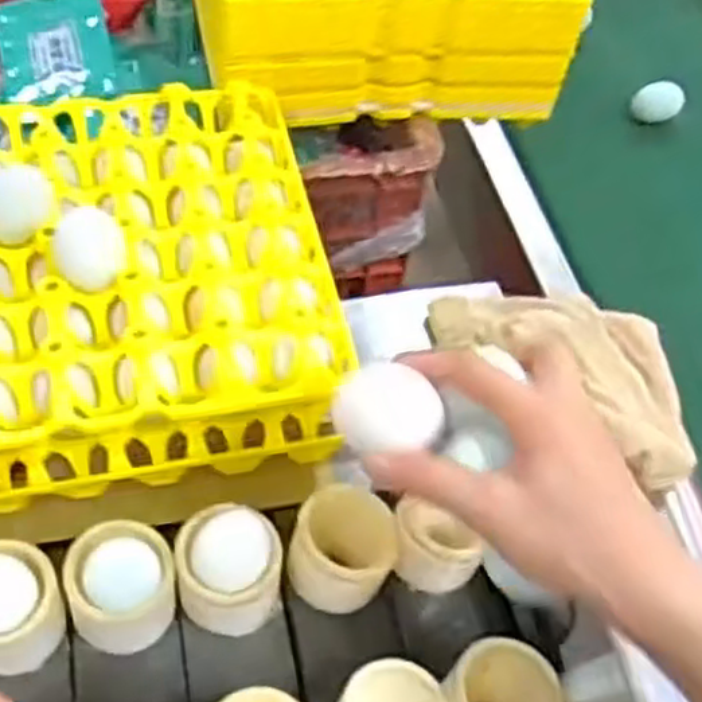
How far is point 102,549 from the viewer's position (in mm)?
528

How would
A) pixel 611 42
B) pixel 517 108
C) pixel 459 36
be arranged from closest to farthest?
pixel 459 36 < pixel 517 108 < pixel 611 42

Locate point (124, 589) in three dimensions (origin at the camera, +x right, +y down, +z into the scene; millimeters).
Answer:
(-125, 132, 523)

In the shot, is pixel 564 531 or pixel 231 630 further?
pixel 231 630

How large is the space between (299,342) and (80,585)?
185mm

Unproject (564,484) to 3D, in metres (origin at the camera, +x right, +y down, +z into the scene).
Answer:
(0.086, 0.054, 0.393)

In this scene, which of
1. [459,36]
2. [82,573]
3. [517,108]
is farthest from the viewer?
[517,108]

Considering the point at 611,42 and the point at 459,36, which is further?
the point at 611,42

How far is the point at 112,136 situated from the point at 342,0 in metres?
0.201

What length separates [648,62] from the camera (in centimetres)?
115.0

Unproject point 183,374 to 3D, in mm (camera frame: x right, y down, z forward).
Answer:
(-99, 14, 563)

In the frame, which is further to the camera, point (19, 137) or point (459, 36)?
point (459, 36)

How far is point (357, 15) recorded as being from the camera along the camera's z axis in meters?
0.727

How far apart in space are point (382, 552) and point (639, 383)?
181mm

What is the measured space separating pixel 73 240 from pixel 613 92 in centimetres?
75.8

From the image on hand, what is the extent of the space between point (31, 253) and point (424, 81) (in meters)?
0.360

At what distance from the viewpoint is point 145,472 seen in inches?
22.71

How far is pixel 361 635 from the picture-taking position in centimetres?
56.7

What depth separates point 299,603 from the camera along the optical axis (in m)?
0.575

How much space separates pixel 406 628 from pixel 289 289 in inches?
8.54

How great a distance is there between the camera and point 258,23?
71.7 centimetres

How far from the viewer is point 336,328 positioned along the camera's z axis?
0.589 metres

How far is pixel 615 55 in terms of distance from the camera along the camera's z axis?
1.160 meters
